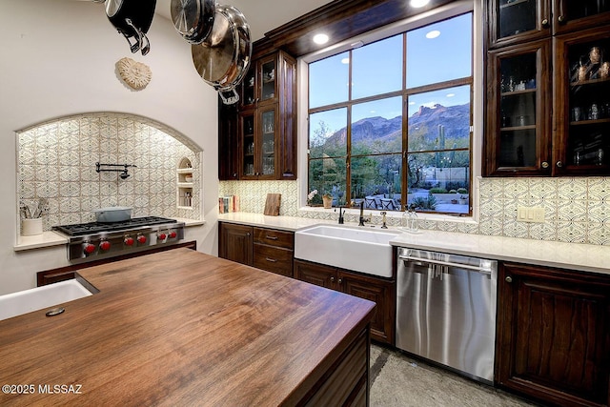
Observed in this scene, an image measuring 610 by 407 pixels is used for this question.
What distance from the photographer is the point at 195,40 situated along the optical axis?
1324 mm

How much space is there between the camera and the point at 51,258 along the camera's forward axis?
7.55 ft

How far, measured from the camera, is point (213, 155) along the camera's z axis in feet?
11.7

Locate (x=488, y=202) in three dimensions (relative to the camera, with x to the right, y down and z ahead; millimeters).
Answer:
(1591, -8, 2328)

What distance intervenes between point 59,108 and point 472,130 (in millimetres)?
3659

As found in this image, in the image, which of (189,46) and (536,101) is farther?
(189,46)

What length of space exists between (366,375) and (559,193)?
2.09 metres

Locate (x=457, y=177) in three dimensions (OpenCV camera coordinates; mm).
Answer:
(1457, -245, 2557)

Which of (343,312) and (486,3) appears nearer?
(343,312)

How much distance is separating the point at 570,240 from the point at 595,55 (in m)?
1.29

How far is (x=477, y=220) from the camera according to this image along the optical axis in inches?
93.6

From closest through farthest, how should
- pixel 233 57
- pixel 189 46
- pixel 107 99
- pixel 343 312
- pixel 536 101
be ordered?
pixel 343 312
pixel 233 57
pixel 536 101
pixel 107 99
pixel 189 46

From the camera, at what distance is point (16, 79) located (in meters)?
2.14

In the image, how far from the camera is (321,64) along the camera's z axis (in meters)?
3.50

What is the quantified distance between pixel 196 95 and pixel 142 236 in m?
1.82

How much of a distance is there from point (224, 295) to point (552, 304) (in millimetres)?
1913

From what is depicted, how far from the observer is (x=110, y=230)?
2.58 m

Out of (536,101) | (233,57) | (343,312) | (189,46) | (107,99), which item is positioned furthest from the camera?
(189,46)

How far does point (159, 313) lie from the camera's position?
1.00m

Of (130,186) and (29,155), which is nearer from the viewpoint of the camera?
(29,155)

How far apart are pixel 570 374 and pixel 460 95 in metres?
2.23

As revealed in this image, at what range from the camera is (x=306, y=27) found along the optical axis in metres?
2.92

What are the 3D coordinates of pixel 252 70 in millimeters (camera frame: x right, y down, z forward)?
(-717, -1808, 3637)
